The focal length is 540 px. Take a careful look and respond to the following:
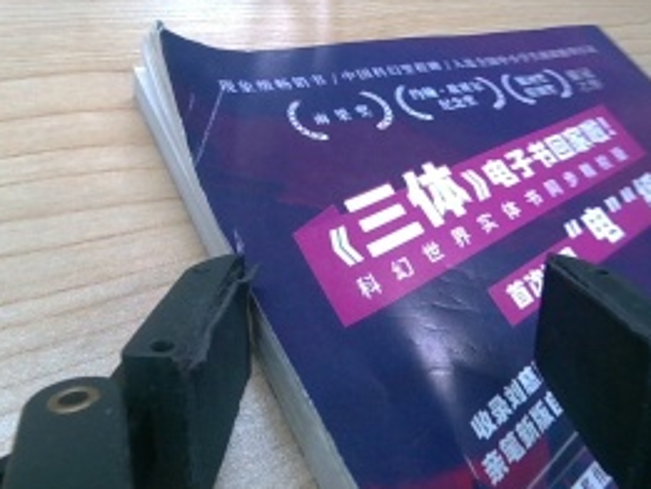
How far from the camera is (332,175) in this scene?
127mm

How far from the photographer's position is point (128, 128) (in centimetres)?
13.4

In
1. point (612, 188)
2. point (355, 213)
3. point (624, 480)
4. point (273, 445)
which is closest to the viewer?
point (624, 480)

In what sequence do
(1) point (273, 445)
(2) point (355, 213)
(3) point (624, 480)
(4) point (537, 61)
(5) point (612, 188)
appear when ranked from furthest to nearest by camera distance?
(4) point (537, 61), (5) point (612, 188), (2) point (355, 213), (1) point (273, 445), (3) point (624, 480)

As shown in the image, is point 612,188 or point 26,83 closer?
point 26,83

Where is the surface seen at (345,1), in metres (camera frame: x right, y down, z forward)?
(0.007, -0.085, 0.191)

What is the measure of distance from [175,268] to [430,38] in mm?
113

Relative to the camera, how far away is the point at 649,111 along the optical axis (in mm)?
190

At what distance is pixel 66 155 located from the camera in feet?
0.41

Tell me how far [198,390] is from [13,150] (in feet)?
0.28

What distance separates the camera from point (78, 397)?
6.5 cm

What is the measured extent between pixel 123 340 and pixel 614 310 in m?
0.09

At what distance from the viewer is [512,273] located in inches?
4.94

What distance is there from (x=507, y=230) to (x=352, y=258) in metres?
0.04

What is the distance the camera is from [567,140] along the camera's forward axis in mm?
163

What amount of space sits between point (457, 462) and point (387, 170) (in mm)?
69

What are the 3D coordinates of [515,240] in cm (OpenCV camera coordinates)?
(4.7, -0.1, 13.2)

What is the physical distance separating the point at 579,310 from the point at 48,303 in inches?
3.74

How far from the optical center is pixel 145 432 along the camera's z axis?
0.07m

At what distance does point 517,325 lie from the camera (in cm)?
11.7

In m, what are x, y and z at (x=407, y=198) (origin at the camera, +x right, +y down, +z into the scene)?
(0.020, -0.011, 0.130)

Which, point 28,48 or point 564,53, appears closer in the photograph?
point 28,48
